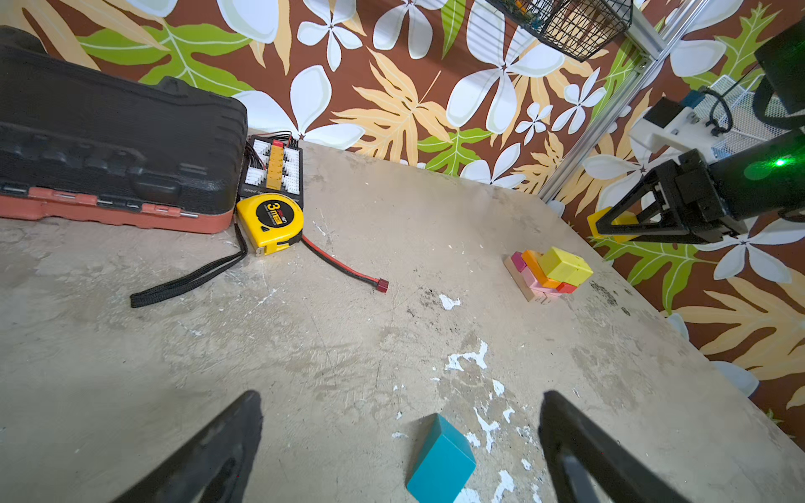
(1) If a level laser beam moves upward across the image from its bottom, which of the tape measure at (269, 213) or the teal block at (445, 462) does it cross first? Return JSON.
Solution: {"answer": "the teal block"}
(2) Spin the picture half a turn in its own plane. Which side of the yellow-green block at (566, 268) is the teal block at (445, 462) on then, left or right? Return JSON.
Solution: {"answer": "right"}
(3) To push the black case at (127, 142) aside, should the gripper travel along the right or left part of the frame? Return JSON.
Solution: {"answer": "left"}
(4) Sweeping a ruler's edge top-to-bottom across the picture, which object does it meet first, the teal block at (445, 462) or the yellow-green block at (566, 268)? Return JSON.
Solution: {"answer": "the yellow-green block"}
